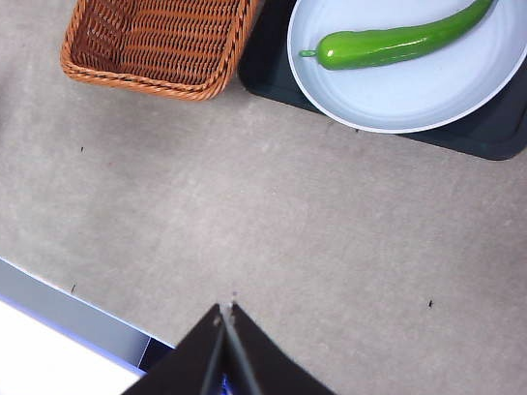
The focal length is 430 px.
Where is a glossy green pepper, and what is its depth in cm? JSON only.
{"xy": [400, 41], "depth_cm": 37.1}
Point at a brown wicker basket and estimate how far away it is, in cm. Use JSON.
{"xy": [161, 45], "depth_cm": 46.6}
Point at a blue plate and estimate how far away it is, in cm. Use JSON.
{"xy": [411, 92], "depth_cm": 38.5}
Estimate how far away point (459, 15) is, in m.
0.365
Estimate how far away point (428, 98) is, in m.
0.379
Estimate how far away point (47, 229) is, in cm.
48.6
